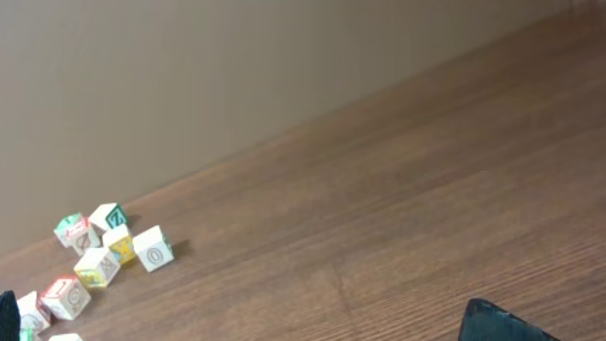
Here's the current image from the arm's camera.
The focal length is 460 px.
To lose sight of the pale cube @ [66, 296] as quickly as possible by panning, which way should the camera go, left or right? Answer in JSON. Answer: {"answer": "right"}
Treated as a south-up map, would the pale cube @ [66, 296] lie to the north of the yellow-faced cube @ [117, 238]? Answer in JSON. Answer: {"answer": "yes"}
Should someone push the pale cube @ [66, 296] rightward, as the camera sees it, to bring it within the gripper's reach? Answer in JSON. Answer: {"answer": "yes"}
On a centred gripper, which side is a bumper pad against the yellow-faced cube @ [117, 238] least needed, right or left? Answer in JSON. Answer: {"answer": "right"}
